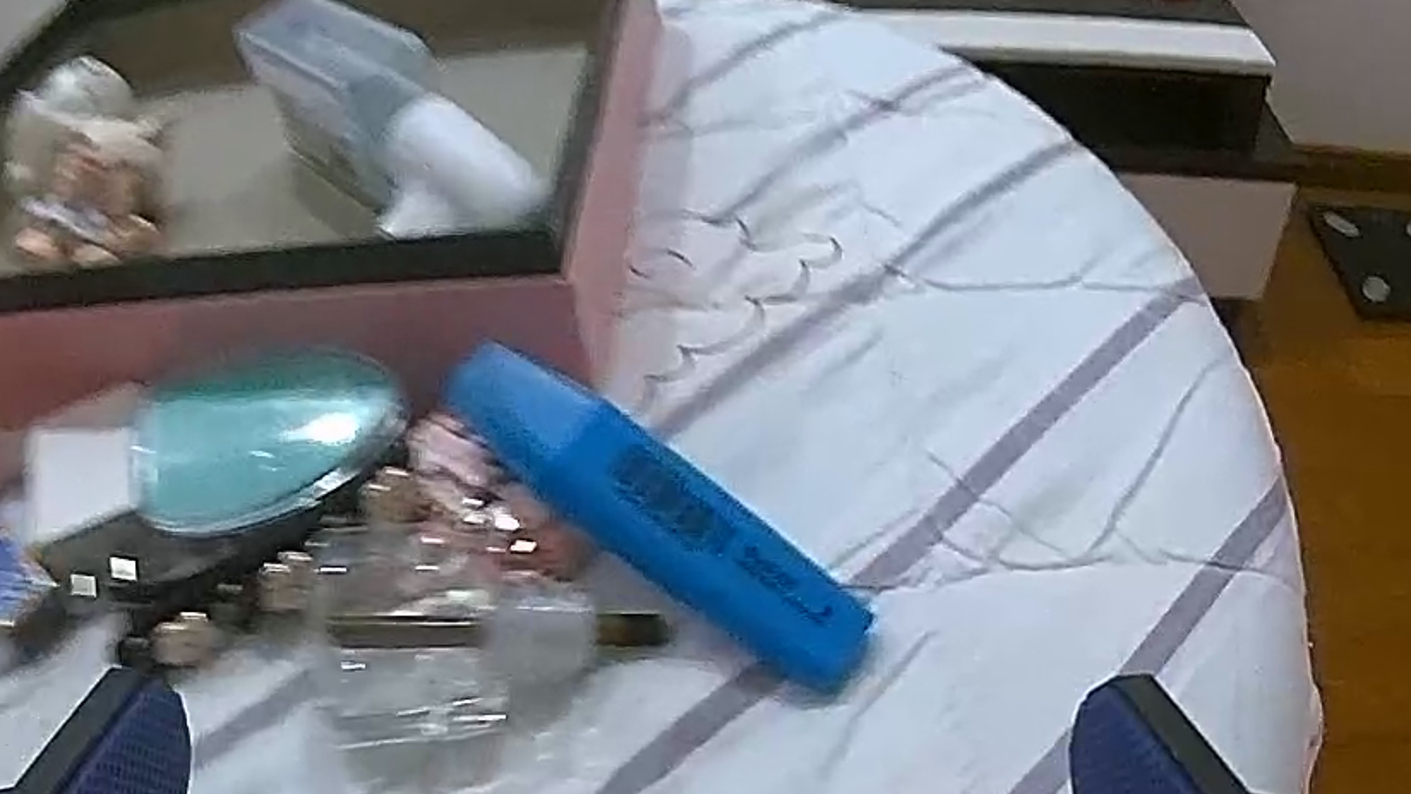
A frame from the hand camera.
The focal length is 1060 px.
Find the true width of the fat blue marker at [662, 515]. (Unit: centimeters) Maybe 2.5 cm.
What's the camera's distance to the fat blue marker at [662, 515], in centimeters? Depth: 21.5 cm.
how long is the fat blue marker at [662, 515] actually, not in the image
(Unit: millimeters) 107 mm.
